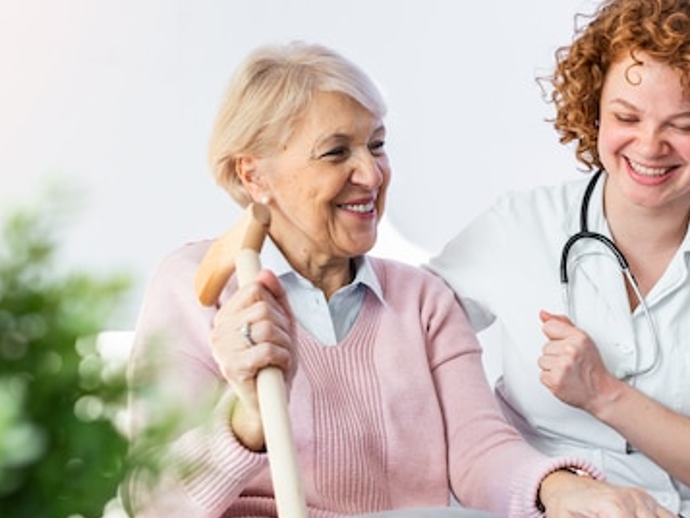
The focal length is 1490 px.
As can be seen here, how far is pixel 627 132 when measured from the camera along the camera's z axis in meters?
2.02

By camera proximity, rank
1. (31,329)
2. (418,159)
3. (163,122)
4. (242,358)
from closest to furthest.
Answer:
(31,329)
(242,358)
(163,122)
(418,159)

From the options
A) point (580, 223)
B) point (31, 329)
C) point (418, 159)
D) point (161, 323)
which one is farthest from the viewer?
point (418, 159)

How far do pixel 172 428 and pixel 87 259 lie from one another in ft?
8.57

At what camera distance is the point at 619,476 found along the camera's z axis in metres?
1.96

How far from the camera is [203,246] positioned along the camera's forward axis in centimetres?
191

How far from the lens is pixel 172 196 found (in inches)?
133

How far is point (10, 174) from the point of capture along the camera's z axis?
3071 mm

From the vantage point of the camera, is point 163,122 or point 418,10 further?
point 418,10

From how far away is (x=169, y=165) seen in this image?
337 cm

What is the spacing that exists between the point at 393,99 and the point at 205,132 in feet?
2.35

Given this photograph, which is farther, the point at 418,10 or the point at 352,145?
the point at 418,10

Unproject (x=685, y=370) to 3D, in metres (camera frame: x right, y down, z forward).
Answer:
(0.46, 0.15, 2.00)

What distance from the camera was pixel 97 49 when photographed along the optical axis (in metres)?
3.25

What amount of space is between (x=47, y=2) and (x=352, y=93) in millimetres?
1432

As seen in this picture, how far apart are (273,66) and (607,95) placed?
0.48m

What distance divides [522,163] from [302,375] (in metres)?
2.67

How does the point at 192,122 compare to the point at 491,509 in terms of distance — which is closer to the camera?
the point at 491,509

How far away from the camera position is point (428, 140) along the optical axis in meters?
4.07

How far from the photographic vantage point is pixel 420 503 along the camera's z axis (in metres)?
1.85

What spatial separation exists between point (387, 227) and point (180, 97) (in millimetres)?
737

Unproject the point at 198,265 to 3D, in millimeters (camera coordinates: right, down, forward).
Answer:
(-180, 8, 1839)

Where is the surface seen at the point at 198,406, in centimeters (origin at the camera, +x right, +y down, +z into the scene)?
(-6, 6, 64)
